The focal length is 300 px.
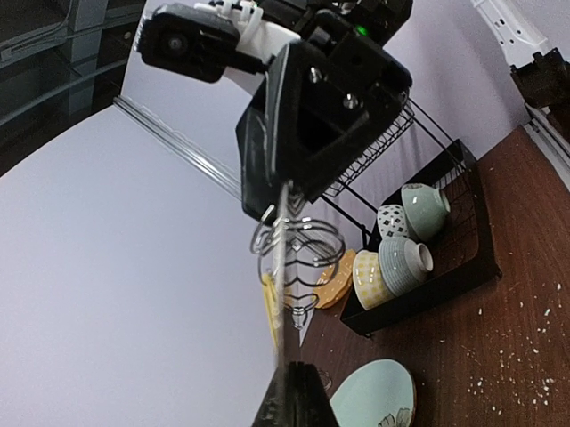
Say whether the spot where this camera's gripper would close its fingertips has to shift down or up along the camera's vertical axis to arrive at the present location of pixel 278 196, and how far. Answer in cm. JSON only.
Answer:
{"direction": "up", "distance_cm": 6.2}

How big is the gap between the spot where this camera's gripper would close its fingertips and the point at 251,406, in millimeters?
645

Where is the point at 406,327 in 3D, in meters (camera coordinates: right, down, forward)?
(0.188, 0.175, 0.454)

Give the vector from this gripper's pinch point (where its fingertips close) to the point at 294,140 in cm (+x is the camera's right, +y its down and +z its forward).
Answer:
(-0.1, -8.3, 1.6)

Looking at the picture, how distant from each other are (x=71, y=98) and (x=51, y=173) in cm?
223.5

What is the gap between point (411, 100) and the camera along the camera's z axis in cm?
58.4

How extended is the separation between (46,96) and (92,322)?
242.3 cm

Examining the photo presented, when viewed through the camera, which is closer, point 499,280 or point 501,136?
point 499,280

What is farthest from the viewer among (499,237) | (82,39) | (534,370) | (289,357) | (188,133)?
(82,39)

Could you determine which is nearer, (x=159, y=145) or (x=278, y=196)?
(x=278, y=196)

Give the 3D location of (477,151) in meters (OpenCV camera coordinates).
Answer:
(0.429, -0.165, 0.596)

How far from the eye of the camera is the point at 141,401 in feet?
1.63

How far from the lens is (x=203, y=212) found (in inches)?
33.37

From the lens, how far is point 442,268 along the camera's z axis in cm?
46.6

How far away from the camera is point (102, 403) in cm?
45.3

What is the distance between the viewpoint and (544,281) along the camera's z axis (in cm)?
26.6

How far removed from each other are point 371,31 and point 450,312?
382mm

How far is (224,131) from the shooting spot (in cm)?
83.2

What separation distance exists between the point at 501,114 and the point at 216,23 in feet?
2.11

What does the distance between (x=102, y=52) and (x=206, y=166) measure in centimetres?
247.7

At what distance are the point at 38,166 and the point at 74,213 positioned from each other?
20.4 cm

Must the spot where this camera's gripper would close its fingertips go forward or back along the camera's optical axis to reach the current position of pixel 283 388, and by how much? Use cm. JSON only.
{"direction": "back", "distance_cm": 1.9}

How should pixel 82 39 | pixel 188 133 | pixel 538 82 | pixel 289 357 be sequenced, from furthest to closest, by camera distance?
pixel 82 39 > pixel 188 133 > pixel 538 82 > pixel 289 357

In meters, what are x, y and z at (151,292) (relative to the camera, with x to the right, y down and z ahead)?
(-0.338, 0.166, 0.647)

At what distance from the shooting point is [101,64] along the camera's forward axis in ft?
7.33

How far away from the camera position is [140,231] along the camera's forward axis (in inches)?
28.04

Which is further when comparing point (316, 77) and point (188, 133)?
point (188, 133)
